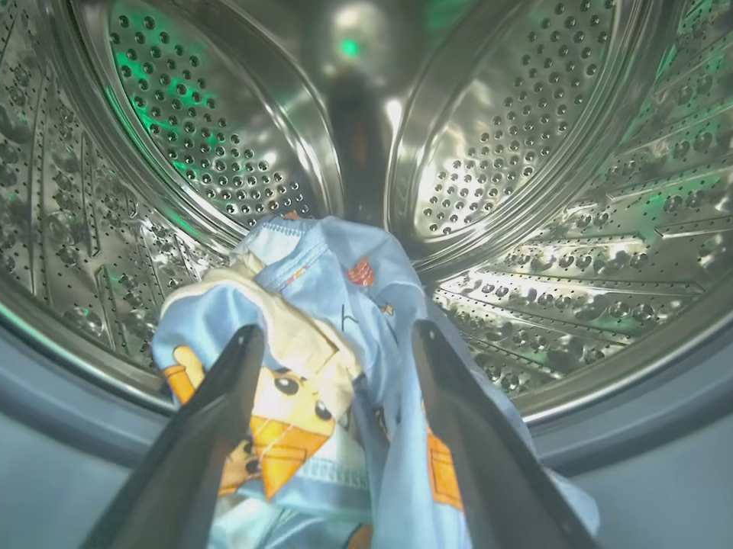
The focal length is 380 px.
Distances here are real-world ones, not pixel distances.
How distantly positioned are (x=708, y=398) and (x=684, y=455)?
0.080 ft

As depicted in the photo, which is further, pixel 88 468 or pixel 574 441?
pixel 574 441

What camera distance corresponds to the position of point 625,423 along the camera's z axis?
0.163 meters

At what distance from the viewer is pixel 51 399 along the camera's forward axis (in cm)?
12.7

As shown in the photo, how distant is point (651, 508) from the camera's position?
137 millimetres

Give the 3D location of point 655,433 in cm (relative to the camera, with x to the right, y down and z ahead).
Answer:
(11.4, 6.3, 15.2)

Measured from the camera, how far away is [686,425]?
5.78 inches

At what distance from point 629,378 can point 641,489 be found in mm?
48

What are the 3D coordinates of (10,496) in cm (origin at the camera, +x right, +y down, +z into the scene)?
(-10.3, 6.5, 10.1)

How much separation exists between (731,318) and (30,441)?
258 millimetres

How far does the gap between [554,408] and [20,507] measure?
206 millimetres

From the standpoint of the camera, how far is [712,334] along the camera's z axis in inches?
6.17

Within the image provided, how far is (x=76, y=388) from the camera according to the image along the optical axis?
13.8 cm

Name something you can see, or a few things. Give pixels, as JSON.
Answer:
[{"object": "steel drum", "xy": [547, 152]}, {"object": "clothes", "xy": [318, 268]}]

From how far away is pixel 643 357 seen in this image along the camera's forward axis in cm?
17.6

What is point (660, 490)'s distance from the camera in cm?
13.9

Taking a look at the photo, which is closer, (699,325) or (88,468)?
(88,468)
